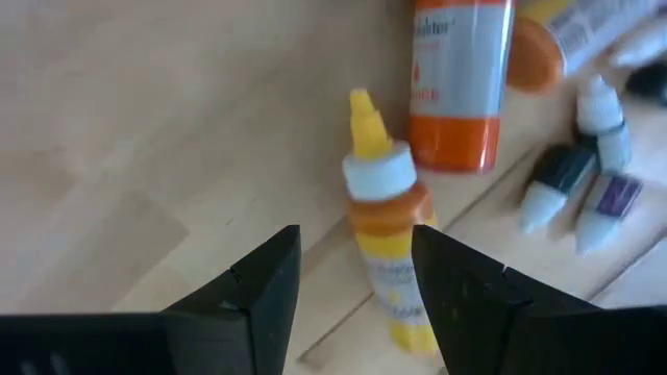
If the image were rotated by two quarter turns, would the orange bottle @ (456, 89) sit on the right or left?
left

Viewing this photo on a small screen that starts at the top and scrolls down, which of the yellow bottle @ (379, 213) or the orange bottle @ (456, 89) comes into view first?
the orange bottle

